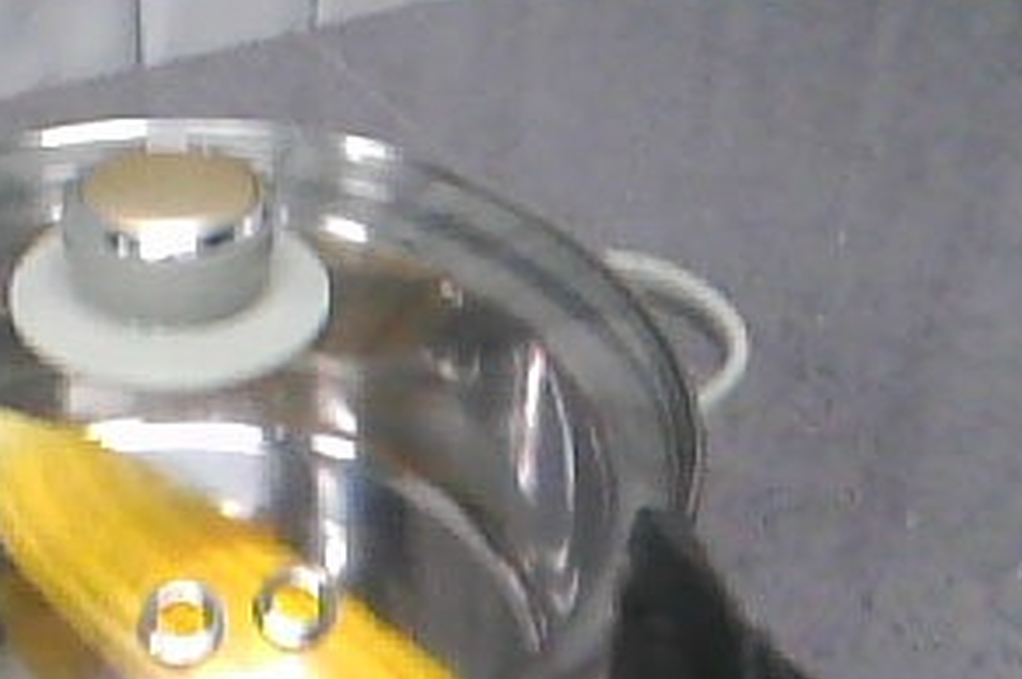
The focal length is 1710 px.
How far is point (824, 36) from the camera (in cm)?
84.0
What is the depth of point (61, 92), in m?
0.789
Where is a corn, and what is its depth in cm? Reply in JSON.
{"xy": [187, 593], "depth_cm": 40.1}
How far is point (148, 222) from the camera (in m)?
0.346
